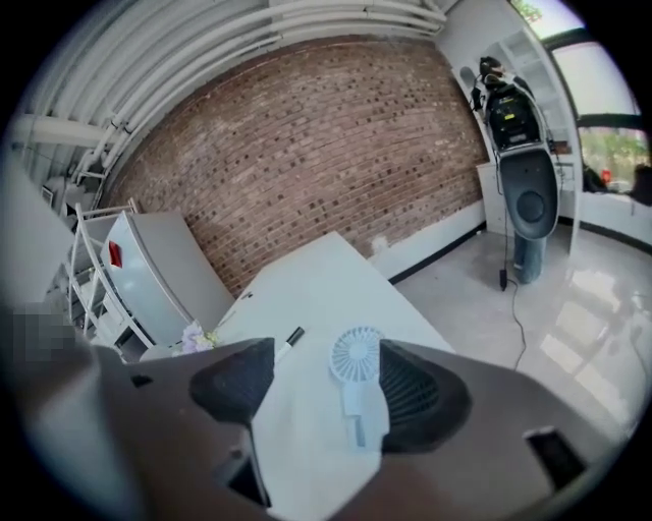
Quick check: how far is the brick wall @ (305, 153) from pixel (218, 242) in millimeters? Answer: 1023
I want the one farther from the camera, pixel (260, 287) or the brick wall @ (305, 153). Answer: brick wall @ (305, 153)
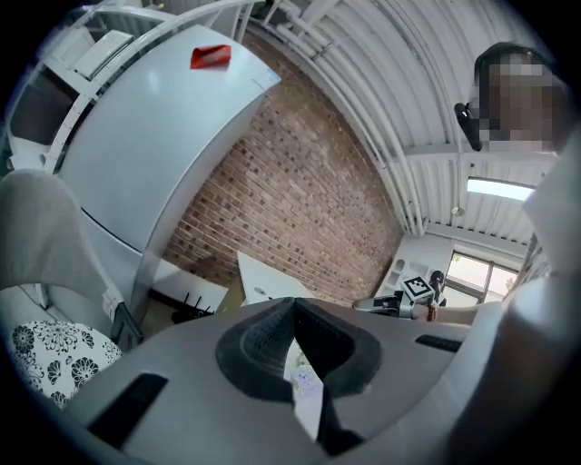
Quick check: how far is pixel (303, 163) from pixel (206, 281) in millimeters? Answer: 1336
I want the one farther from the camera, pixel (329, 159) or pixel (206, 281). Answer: pixel (329, 159)
